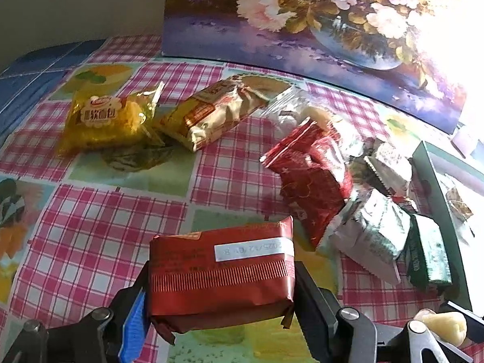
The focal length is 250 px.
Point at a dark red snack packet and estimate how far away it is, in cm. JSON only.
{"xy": [233, 275], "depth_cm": 9.8}
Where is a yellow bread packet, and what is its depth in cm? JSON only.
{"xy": [98, 122], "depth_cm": 18.9}
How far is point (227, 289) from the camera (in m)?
0.094
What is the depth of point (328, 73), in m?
0.330
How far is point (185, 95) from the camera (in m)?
0.276
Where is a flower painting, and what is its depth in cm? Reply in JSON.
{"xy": [340, 5], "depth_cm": 25.4}
